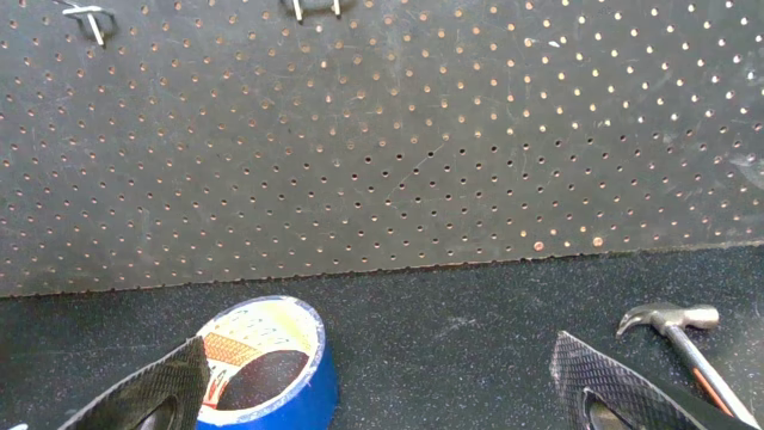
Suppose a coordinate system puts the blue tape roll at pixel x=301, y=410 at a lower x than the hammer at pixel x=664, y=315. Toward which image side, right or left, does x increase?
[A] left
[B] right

B

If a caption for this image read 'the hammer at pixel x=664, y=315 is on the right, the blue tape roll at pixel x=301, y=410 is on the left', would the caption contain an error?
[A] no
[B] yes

A

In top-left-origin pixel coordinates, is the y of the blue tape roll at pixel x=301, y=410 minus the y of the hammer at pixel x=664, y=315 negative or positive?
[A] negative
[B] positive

B

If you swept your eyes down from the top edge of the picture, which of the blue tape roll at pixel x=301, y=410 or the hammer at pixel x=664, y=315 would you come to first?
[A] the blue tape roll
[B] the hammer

B

